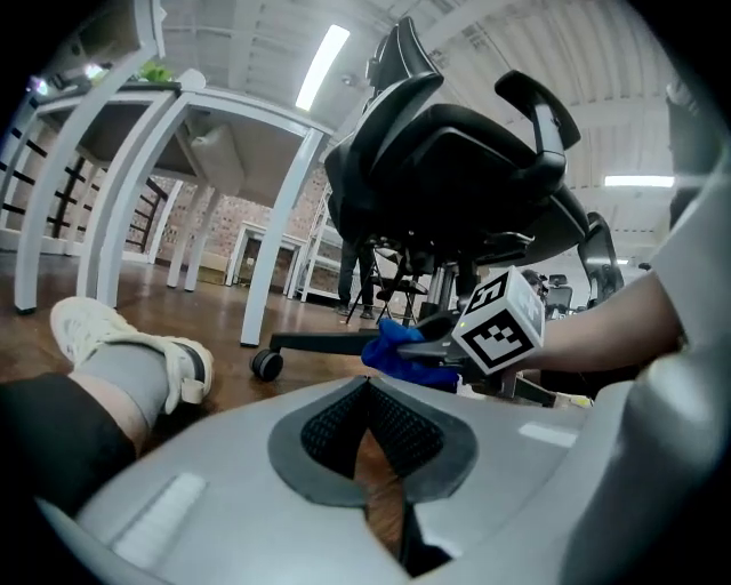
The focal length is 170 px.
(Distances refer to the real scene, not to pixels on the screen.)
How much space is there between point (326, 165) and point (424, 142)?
17.4 centimetres

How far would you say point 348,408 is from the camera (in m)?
0.085

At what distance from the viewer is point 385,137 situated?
0.653 feet

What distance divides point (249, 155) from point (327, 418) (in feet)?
3.099

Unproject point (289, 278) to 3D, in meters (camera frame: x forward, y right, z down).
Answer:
(2.293, -1.074, -0.190)

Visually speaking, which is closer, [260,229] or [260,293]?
[260,293]

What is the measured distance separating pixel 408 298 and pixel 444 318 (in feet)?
4.171

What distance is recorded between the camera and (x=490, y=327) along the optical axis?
0.433 feet

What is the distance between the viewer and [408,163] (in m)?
0.202

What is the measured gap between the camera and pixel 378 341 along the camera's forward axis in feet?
0.889

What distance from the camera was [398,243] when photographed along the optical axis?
1.181 feet

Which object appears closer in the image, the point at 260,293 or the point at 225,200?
the point at 260,293

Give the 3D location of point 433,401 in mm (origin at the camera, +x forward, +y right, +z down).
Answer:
(72, 32, 53)

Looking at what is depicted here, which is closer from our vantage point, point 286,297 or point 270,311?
point 270,311

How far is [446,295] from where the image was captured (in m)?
0.388

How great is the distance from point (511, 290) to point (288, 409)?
17.8 cm

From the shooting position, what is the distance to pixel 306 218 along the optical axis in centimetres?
261.5

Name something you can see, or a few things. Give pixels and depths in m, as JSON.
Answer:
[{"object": "wooden floor", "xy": [207, 326], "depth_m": 0.457}, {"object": "caster", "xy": [265, 365], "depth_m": 0.296}]
